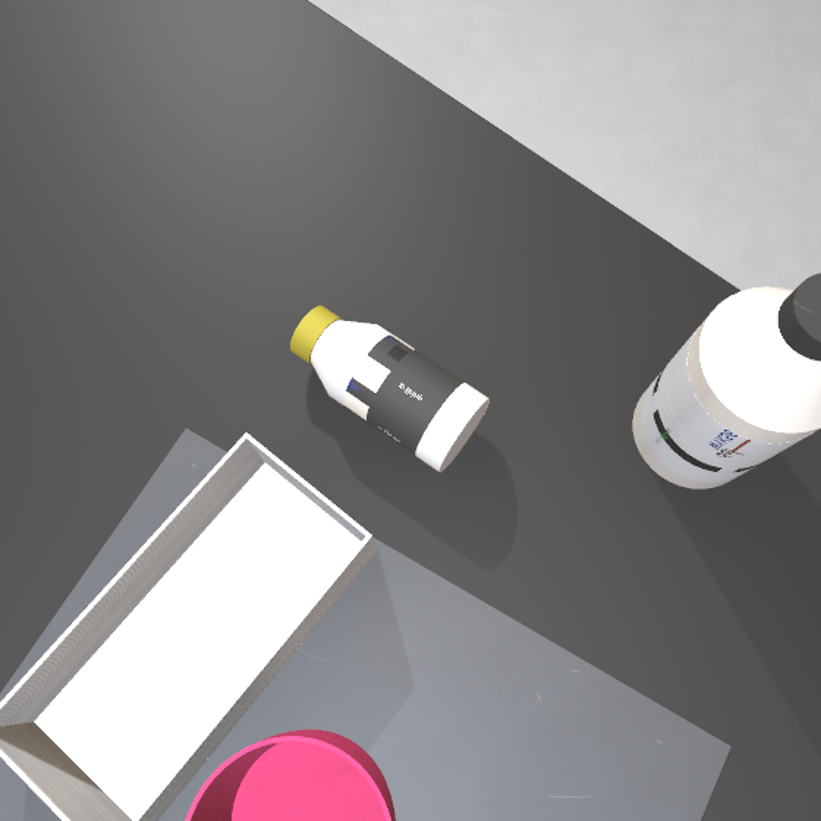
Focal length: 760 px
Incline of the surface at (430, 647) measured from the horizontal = 0 deg
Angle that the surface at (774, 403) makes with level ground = 56 deg
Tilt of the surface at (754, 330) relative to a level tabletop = 56 deg
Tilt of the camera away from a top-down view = 18 deg
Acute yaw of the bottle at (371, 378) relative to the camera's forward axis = 52 deg
